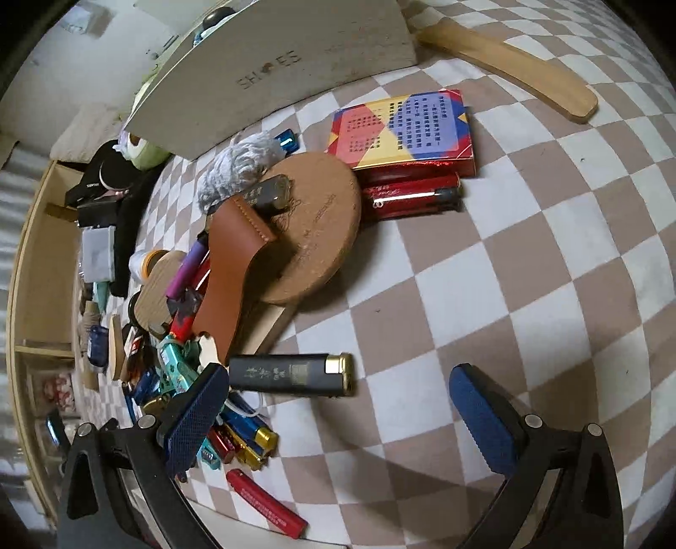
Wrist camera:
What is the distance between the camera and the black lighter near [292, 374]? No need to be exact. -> 14 centimeters
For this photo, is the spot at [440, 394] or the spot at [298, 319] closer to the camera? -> the spot at [440, 394]
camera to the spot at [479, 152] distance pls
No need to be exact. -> 12 centimeters
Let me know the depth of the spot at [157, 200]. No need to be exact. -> 32 centimeters
